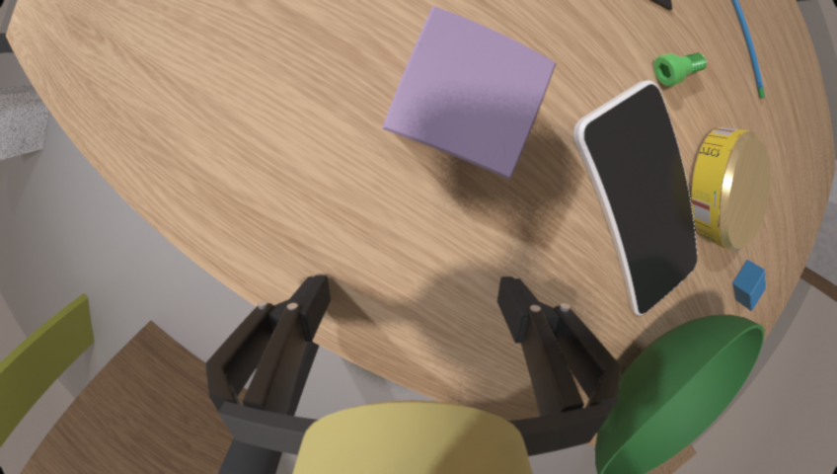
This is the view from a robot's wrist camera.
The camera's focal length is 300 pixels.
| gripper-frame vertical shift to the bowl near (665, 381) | 2 in down |
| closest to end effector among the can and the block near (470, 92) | The block |
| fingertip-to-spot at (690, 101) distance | 8 in |
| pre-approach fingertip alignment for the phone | 5 in right, then 2 in up |
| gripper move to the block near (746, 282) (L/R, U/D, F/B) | 12 in right, then 1 in down, then 0 in back |
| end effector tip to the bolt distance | 8 in |
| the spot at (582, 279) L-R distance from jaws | 4 in right |
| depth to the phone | 5 in |
